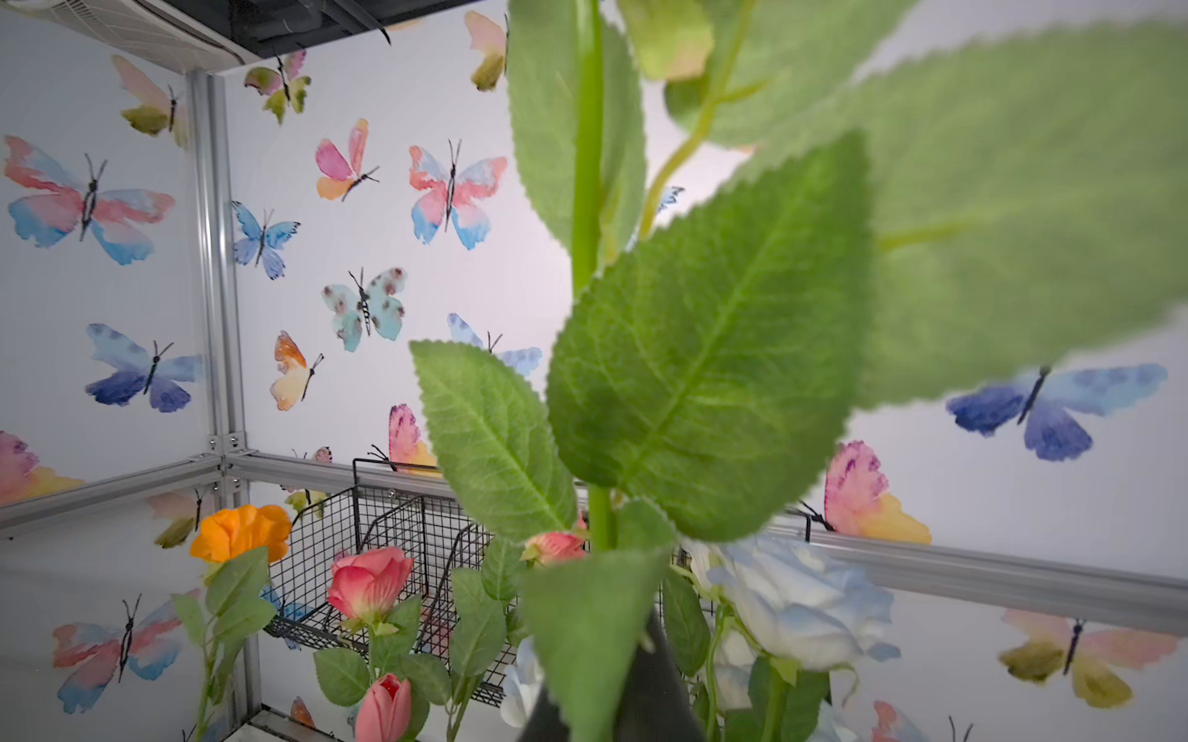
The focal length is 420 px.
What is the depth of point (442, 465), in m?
0.100
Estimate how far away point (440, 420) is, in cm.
9.9
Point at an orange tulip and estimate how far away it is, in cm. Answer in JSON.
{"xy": [232, 532], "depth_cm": 40.7}
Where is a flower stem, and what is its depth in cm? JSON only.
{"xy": [777, 686], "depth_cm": 19.9}
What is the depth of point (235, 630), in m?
0.378
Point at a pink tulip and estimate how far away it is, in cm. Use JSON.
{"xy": [369, 575], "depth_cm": 36.8}
